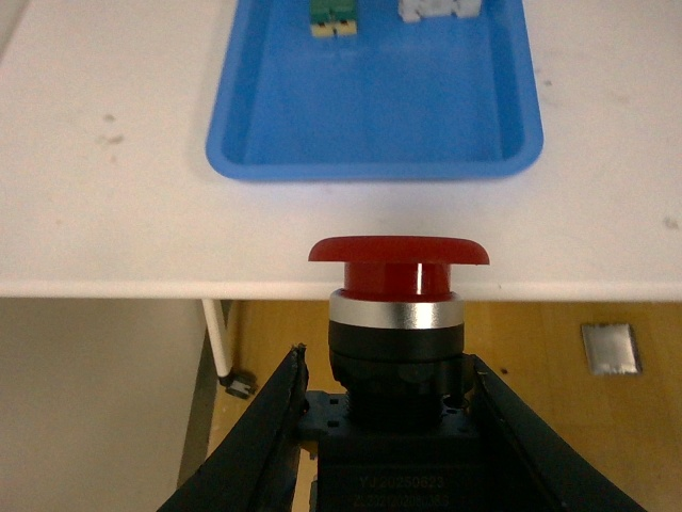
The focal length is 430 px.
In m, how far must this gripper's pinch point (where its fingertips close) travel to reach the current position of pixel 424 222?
0.243

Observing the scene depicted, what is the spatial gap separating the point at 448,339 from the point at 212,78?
0.412m

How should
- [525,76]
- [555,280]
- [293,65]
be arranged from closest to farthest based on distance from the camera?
[555,280] → [525,76] → [293,65]

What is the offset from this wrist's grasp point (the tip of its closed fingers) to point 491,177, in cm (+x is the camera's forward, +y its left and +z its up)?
(21.7, -10.5, 8.5)

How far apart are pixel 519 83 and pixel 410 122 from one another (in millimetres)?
91

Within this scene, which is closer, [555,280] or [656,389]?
[555,280]

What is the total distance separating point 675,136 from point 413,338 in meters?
0.381

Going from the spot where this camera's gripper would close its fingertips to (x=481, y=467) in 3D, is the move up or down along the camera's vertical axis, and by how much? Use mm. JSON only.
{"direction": "down", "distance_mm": 18}

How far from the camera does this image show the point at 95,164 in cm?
39.4

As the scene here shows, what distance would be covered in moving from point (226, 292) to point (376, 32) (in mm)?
290

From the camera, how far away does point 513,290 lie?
1.011 feet

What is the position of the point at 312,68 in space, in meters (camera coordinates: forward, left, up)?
(0.407, 0.027, 0.186)

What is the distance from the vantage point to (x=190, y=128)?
1.300 ft

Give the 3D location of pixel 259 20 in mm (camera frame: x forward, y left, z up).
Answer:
(415, 80, 237)

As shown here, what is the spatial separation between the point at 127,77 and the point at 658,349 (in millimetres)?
1211

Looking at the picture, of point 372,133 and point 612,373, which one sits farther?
point 612,373

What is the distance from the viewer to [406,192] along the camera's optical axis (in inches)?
13.53

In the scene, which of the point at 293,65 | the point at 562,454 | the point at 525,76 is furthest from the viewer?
the point at 293,65

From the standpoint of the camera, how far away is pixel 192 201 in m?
0.363

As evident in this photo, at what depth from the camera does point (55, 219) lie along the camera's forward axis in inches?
14.80

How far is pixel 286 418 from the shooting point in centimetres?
7.5

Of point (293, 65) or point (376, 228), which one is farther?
point (293, 65)

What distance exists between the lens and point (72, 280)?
0.351 metres

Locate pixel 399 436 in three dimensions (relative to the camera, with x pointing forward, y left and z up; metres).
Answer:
(0.079, -0.011, -0.032)

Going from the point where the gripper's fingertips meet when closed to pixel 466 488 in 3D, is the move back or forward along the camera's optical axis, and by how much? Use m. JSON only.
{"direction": "back", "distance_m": 0.023}

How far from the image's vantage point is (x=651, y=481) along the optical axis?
919mm

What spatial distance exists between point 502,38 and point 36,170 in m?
0.448
